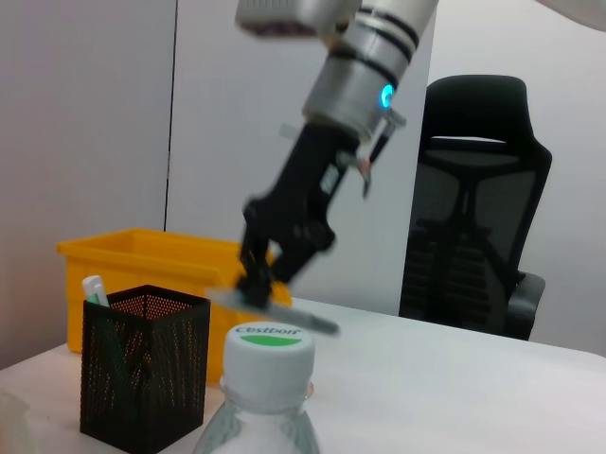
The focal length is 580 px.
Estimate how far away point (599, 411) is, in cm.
59.1
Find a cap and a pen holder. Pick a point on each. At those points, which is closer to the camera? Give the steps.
Cap: pixel (268, 357), depth ≈ 18.6 cm
Pen holder: pixel (146, 342), depth ≈ 42.2 cm
Depths: 18.6 < 42.2
Closer to the camera: cap
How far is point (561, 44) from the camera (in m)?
2.019
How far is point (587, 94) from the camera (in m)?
2.055
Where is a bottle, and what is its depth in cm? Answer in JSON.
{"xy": [261, 418], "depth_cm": 18.9}
